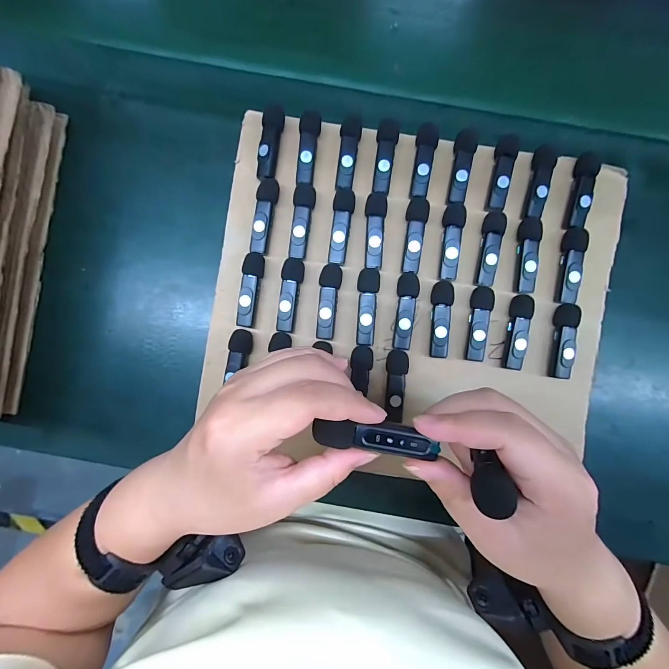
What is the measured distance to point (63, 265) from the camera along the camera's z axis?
32.5cm

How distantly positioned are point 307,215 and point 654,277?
13.68 inches

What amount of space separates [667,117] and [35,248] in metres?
0.752

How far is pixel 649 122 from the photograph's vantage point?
1.463ft

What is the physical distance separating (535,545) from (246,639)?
6.09 inches

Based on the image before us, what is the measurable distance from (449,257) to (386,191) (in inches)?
3.16

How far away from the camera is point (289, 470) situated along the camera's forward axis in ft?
0.562

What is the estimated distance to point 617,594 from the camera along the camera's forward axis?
0.193 meters

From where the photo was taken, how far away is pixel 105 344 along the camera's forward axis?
0.326m

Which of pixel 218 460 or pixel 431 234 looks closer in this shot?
pixel 218 460

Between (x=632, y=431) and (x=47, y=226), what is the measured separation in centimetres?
60.7

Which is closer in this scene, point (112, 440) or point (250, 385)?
point (250, 385)

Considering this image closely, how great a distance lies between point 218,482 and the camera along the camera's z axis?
15.0 cm

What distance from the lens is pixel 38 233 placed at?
1.042 ft

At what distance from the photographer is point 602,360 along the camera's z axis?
0.322 meters

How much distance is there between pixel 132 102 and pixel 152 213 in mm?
109

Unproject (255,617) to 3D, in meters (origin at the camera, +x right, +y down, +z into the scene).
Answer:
(-0.044, 0.157, 0.185)

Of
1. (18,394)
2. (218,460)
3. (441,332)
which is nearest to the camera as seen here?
(218,460)

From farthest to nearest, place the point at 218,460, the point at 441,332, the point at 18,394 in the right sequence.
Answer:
1. the point at 18,394
2. the point at 441,332
3. the point at 218,460

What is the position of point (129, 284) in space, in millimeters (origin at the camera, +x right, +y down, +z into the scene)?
(-201, -49, 326)

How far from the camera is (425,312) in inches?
11.76

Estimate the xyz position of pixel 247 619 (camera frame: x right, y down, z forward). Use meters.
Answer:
(-0.048, 0.157, 0.184)

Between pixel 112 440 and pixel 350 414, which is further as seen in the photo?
pixel 112 440
